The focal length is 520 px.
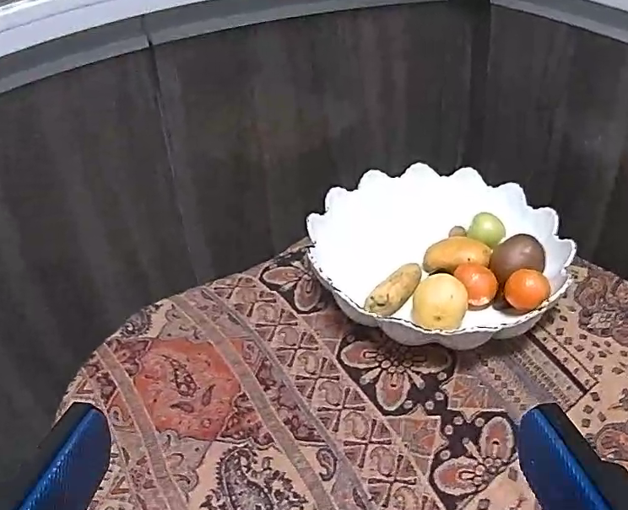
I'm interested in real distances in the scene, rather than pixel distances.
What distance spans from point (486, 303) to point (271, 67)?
346 millimetres

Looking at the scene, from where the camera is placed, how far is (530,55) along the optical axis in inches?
23.35

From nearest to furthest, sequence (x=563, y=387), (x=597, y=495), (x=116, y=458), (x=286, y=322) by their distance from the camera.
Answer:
1. (x=597, y=495)
2. (x=116, y=458)
3. (x=563, y=387)
4. (x=286, y=322)

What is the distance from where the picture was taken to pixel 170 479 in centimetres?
38.3

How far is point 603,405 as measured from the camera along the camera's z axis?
0.416 meters

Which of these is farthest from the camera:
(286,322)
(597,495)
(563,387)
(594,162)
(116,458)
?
(594,162)

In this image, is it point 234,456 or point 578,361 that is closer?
point 234,456

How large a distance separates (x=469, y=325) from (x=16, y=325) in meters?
0.510

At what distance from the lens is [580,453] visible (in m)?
0.086

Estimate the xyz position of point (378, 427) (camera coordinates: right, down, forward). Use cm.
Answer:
(5.5, 14.7, 42.4)

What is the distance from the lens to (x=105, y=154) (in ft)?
1.670

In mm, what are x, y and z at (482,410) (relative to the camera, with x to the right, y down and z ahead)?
(149, 138, 431)

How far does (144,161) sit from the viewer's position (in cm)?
53.7

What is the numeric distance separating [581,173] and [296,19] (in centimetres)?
39.4

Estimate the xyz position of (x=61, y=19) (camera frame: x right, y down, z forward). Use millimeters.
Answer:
(-228, -214, 397)

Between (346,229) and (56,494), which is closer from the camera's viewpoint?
(56,494)

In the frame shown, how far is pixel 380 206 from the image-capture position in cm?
61.9

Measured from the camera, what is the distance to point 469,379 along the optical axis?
460 mm

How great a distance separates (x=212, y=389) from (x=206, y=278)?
22.4 cm

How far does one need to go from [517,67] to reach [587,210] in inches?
8.26

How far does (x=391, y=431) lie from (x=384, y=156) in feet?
1.351

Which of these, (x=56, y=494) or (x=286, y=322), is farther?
(x=286, y=322)

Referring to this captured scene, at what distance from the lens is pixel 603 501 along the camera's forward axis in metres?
0.072
